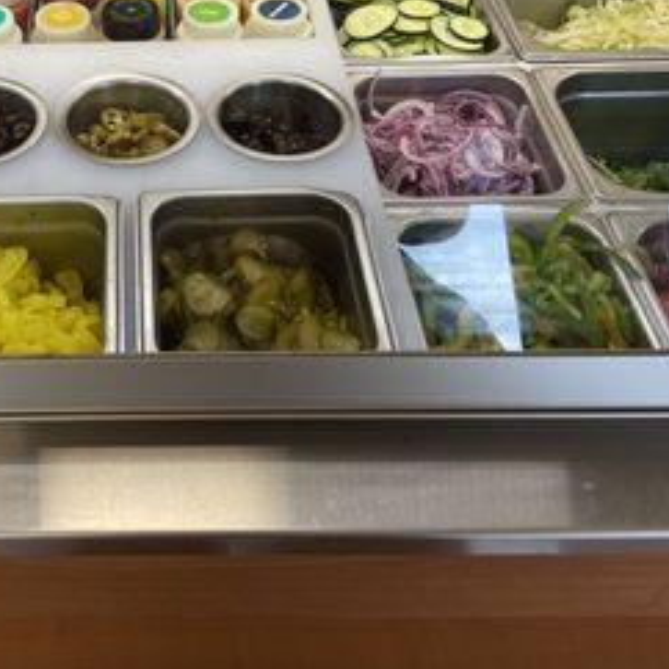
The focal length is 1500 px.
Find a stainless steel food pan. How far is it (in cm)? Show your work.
Location: (266, 217)
Edges: (139, 225), (369, 261)
Apparent size = √((369 − 139)² + (261 − 225)²) = 233 px
Physical size ≈ 16.4 cm
Distance from the camera = focal length × physical size / apparent size = 1500 × 16.4 / 233 = 105.6 cm
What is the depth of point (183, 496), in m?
0.858
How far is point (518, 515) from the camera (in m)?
0.848
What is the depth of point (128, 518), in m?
0.851
